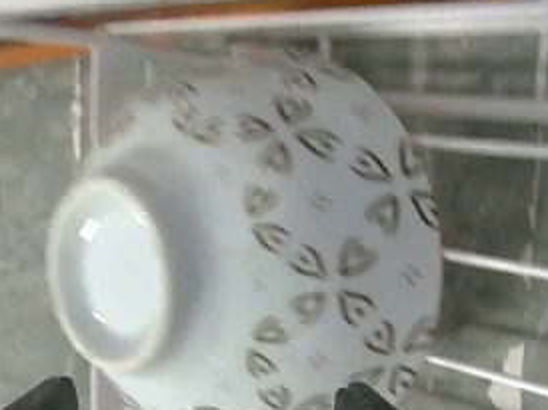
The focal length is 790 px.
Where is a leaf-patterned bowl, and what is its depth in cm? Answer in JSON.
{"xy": [245, 247], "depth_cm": 17.8}
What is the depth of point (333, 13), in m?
0.20
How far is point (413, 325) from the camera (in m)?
0.19
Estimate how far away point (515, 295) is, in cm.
22.8
